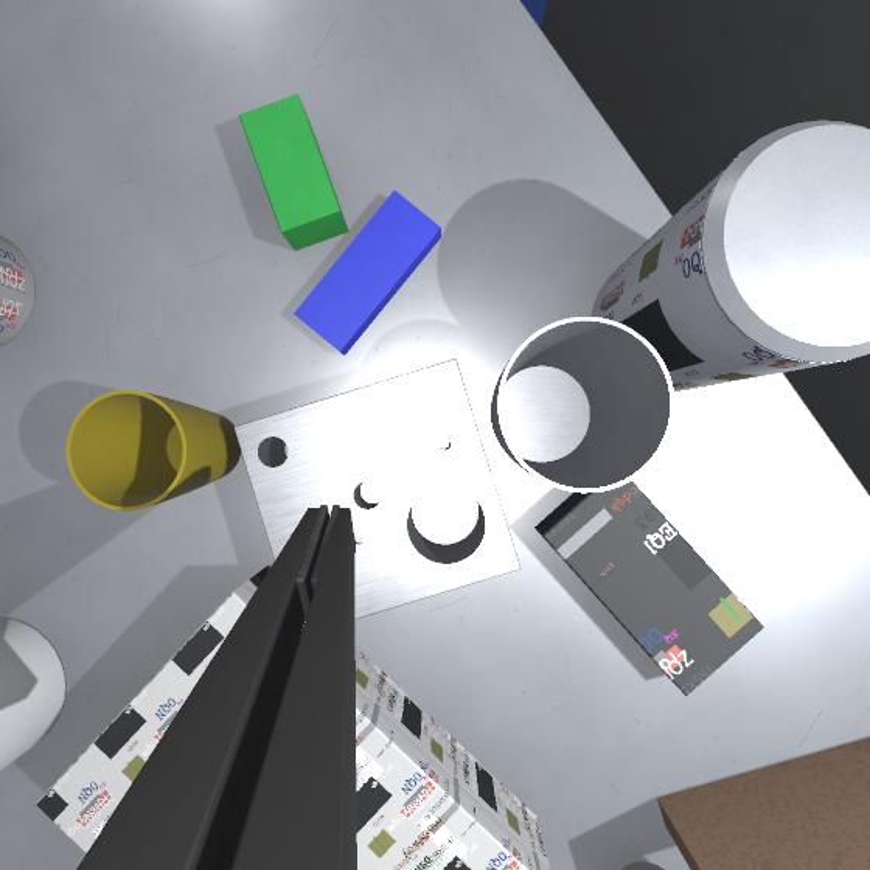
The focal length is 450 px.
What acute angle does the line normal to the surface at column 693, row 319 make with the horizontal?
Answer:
Roughly 0 deg
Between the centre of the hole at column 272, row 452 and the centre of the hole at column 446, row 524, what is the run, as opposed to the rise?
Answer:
Roughly 3 in
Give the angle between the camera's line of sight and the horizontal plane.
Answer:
Roughly 89 deg
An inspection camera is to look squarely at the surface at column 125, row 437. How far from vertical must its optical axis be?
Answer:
Roughly 85 deg
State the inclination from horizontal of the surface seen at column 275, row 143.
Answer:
Roughly 0 deg
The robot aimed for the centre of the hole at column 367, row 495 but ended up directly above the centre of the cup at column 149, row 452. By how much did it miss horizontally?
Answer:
Roughly 4 in
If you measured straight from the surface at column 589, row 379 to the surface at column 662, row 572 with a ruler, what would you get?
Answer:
Roughly 4 in
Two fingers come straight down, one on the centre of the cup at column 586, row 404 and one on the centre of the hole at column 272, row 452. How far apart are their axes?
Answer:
Roughly 5 in
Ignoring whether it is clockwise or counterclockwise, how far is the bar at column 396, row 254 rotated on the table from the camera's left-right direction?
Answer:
Roughly 51 deg
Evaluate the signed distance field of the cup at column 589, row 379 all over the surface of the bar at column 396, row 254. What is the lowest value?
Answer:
Roughly 3 in
